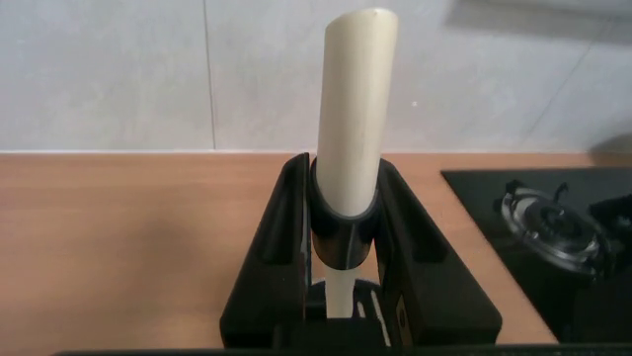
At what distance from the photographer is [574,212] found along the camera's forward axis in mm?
645

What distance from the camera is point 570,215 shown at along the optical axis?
63.4cm

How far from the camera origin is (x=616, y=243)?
61.9 centimetres

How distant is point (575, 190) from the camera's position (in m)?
0.674

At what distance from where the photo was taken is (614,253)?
0.606 metres

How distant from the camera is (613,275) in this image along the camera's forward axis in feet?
1.841
